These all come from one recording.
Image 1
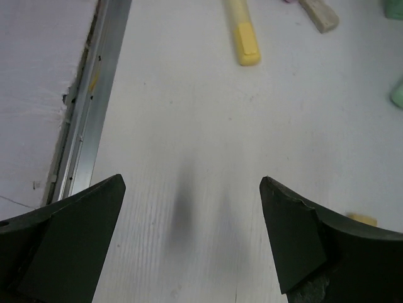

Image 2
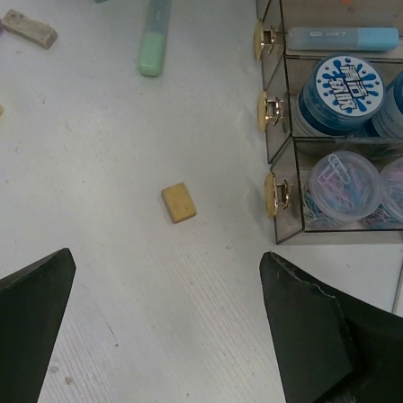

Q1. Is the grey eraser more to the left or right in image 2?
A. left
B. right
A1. A.

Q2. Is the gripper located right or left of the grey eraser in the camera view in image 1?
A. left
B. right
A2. A.

